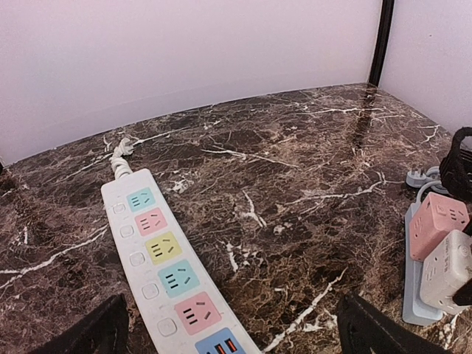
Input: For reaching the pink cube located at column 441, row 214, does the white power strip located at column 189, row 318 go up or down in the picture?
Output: up
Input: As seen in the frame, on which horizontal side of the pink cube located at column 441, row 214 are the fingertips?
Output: left
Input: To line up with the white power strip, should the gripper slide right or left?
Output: left
